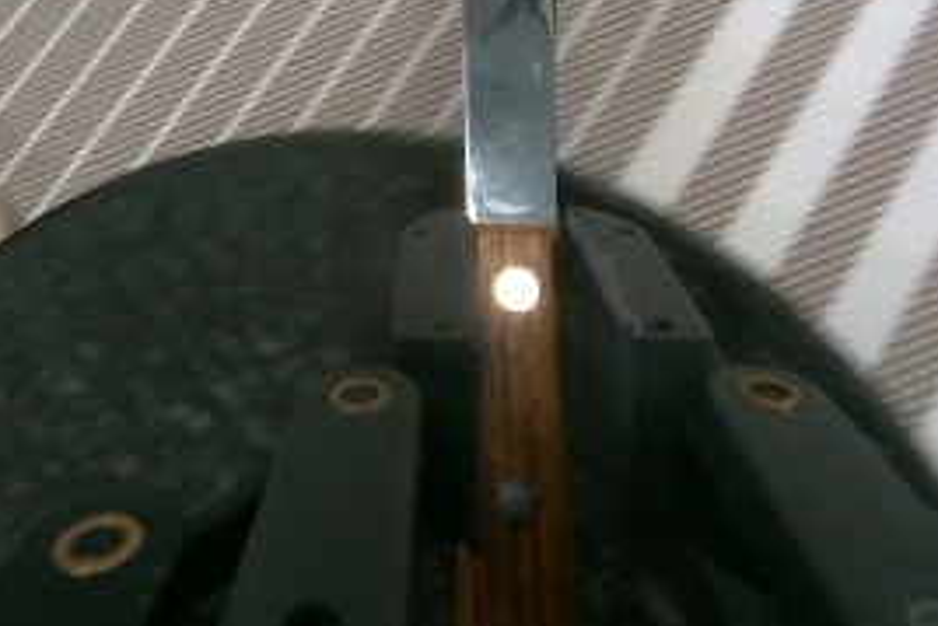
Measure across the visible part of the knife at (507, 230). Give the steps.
Physical size: about 1.1 cm
Edge pixels: (470, 230), (558, 230)
Size in the image = 558 - 470 = 88 px
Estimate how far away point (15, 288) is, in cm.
13.5
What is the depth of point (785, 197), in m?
0.145
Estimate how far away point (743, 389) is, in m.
0.071
